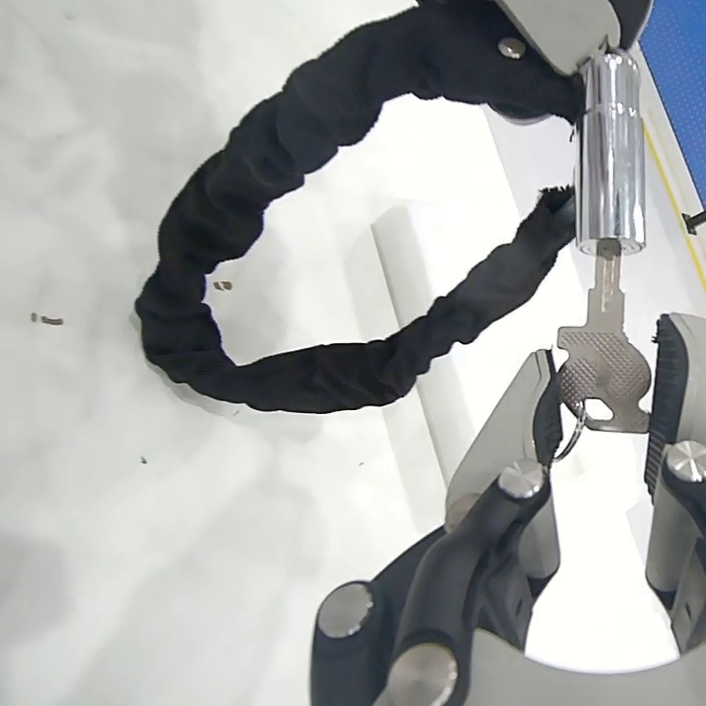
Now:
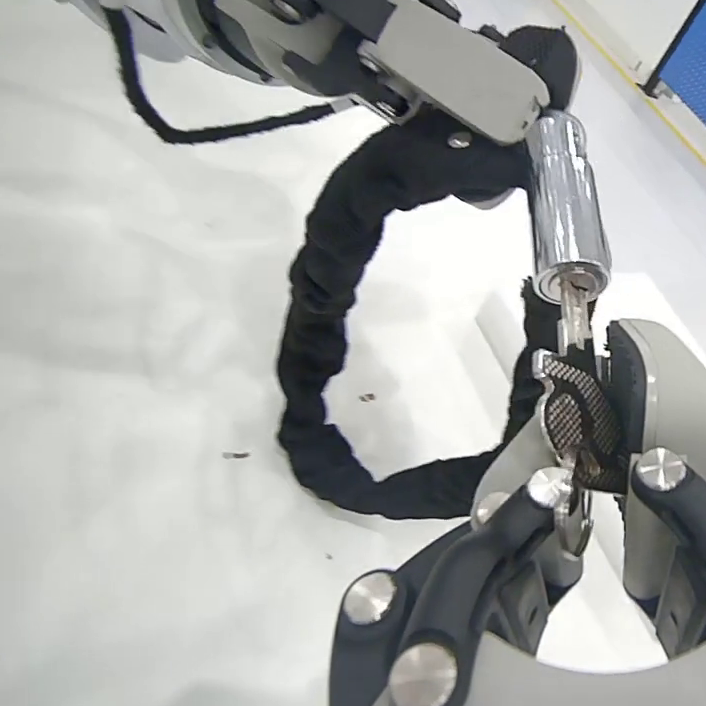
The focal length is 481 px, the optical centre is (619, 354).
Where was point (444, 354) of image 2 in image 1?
[334, 255]
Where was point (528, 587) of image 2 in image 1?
on the gripper
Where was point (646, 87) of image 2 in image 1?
hidden
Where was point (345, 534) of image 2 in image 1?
[186, 427]
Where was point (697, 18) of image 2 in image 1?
out of view
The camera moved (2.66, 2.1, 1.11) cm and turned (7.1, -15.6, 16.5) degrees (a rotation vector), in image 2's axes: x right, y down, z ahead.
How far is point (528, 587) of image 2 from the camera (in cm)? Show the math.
Same point in image 1: it moves with the camera, so can't triangulate
Depth ≈ 8.3 cm
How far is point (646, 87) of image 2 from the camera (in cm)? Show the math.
Same point in image 1: hidden, so can't triangulate
Depth ≈ 362.3 cm
